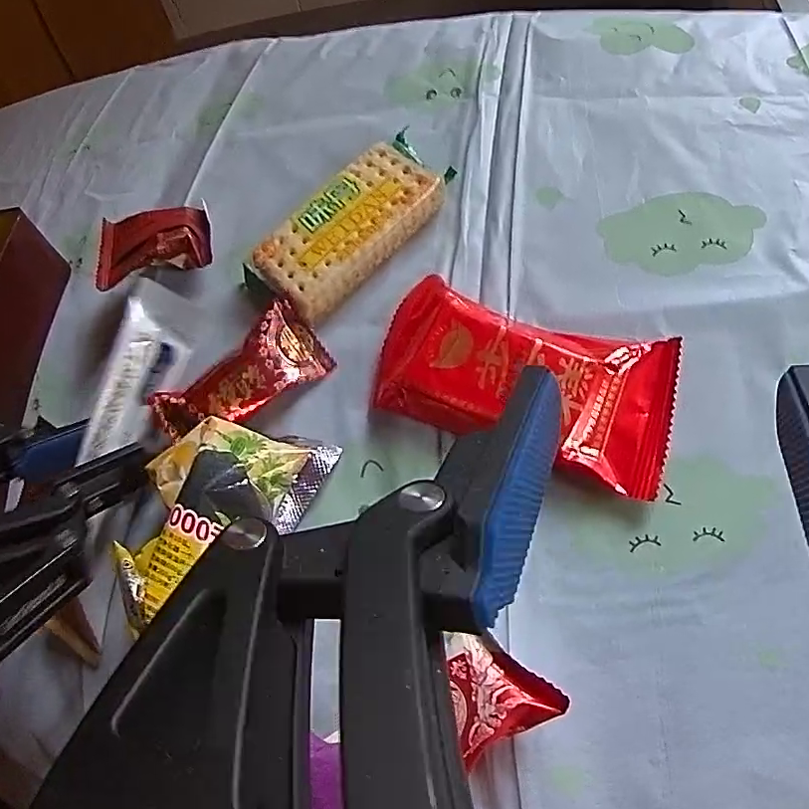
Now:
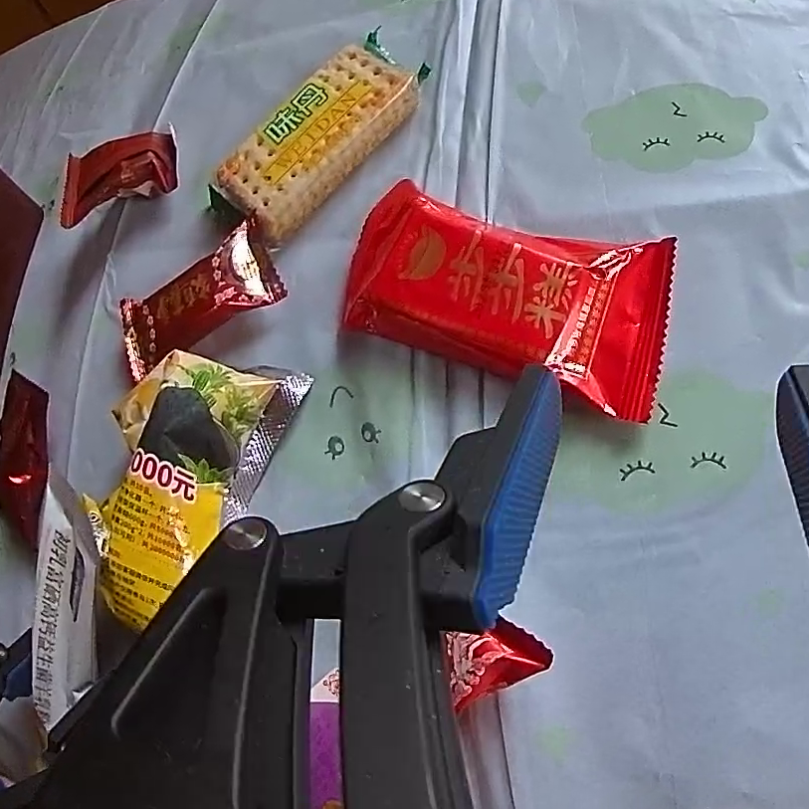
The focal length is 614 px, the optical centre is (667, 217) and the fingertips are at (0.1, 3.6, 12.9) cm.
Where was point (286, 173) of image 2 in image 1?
[320, 261]
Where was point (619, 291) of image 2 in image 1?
[630, 384]
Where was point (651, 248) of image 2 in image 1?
[659, 346]
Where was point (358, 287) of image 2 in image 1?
[391, 371]
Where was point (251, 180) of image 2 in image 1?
[286, 264]
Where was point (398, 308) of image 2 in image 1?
[429, 394]
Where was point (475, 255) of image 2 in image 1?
[500, 348]
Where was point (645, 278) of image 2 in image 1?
[653, 373]
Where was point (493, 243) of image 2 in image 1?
[516, 338]
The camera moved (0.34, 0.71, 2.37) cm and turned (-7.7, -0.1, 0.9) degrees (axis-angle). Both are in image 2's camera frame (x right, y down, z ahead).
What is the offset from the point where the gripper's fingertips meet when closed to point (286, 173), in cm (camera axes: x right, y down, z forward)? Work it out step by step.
Match in image 1: (320, 261)
Lens distortion: too large to triangulate
Depth by eye ≈ 20.6 cm
Right of the camera ≈ -14.9 cm
Down from the camera ≈ -1.7 cm
From the fingertips = (right, down, depth) - fingertips = (-14.9, -1.7, 20.6) - (0.1, 3.6, 12.9) = (-15.0, -5.3, 7.7) cm
Between the fingers? no
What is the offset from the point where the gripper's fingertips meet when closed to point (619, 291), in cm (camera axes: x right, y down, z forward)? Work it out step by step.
Match in image 1: (630, 384)
Lens distortion: small
Without the rotation = (630, 384) rotated by (7.7, 0.1, -0.9) degrees = (634, 299)
Shift in x = 634 - 619 = 15 px
Pixels from centre = 634 - 667 = -33 px
Depth = (focal length × move right - pixels from centre × move ahead) / shift = (614 × 0.34 - (-33) × 2.37) / 15 = (208.76 - (-78.21)) / 15 = 286.97 / 15 = 19.1 cm
Right of the camera = (x - centre x) × depth / focal length = (619 - 667) × 19.1 / 614 = -1.5 cm
Down from the camera = (y - centre y) × depth / focal length = (291 - 217) × 19.1 / 614 = 2.3 cm
From the fingertips = (right, down, depth) - fingertips = (-1.5, 2.3, 19.1) - (0.1, 3.6, 12.9) = (-1.6, -1.3, 6.2) cm
Between the fingers? no
